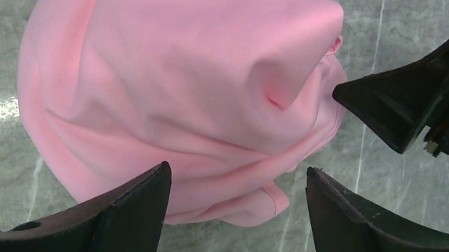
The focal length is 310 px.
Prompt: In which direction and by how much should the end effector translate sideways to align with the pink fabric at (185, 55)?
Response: From here, 2.8 cm left.

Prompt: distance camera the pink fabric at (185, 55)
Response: Its depth is about 15.8 cm.

